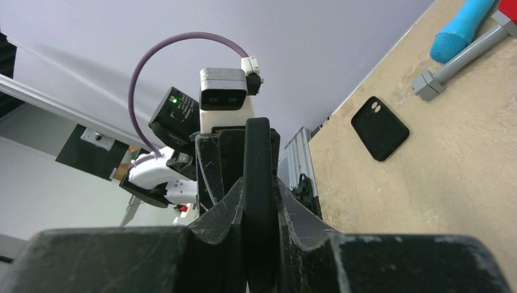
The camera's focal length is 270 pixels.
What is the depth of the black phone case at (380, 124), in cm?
48.2
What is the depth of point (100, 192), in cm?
264.6
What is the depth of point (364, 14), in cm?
58.1
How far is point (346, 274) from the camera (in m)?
0.03
